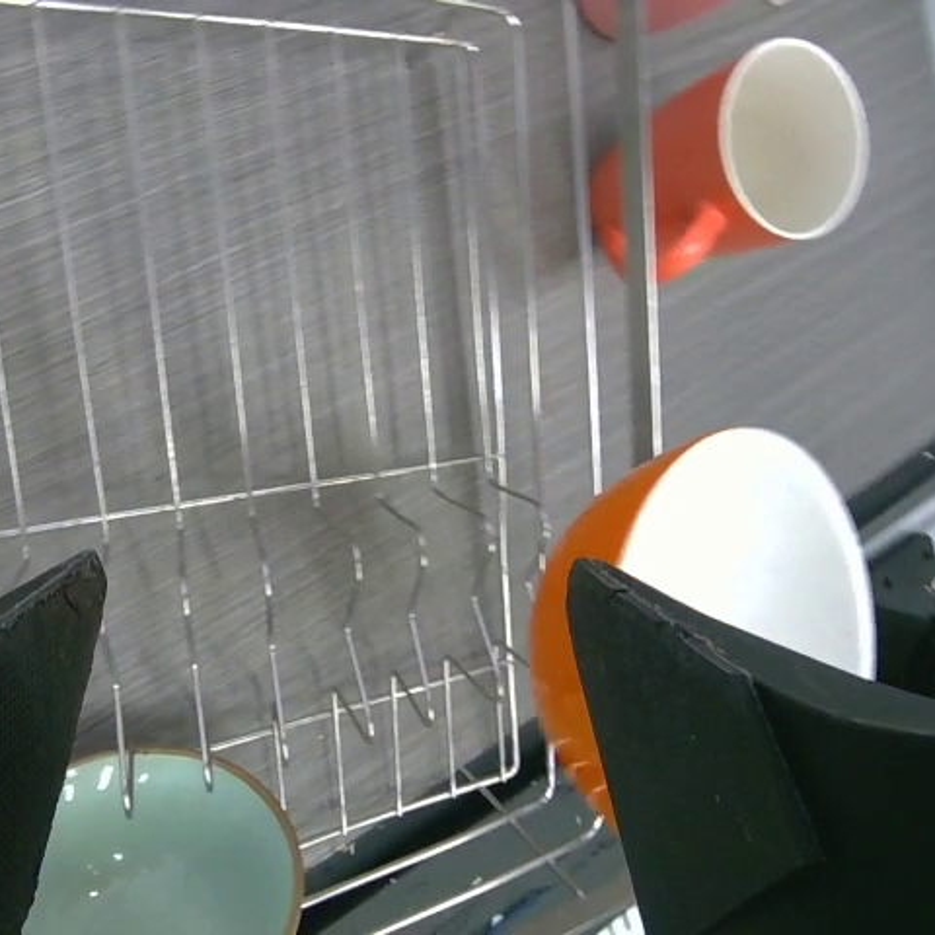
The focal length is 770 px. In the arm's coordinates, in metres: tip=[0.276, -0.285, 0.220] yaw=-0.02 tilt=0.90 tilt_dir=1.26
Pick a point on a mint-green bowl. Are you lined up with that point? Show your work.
Mint-green bowl: at (205, 861)
Where the gripper would land if lowered straight down: (188, 502)
Error right in the picture ≈ -0.003 m
Error up in the picture ≈ -0.131 m
Picture right, in the arm's axes = (cos(yaw), sin(yaw)) = (cos(-0.02), sin(-0.02)) = (1.000, -0.020)
Picture up, in the arm's axes = (-sin(yaw), cos(yaw)) = (0.020, 1.000)
Move = error right · picture right + error up · picture up = -0.003 · (1.000, -0.020) + (-0.131) · (0.020, 1.000) = (-0.006, -0.131) m
Target = tip + move = (0.276, -0.285) + (-0.006, -0.131) = (0.270, -0.416) m
Length of the move = √((-0.006)² + (-0.131)²) = 0.131 m
Lined up (within 0.02 m)? 0.131 ≥ 0.02, so no
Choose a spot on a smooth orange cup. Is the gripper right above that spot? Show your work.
Smooth orange cup: at (762, 145)
Where the gripper would land if lowered straight down: (188, 502)
Error right in the picture ≈ 0.253 m
Error up in the picture ≈ 0.166 m
Picture right, in the arm's axes = (cos(yaw), sin(yaw)) = (cos(-0.02), sin(-0.02)) = (1.000, -0.020)
Picture up, in the arm's axes = (-sin(yaw), cos(yaw)) = (0.020, 1.000)
Move = error right · picture right + error up · picture up = 0.253 · (1.000, -0.020) + 0.166 · (0.020, 1.000) = (0.256, 0.161) m
Target = tip + move = (0.276, -0.285) + (0.256, 0.161) = (0.532, -0.124) m
Length of the move = √(0.256² + 0.161²) = 0.302 m
Lined up (within 0.02 m)? 0.302 ≥ 0.02, so no
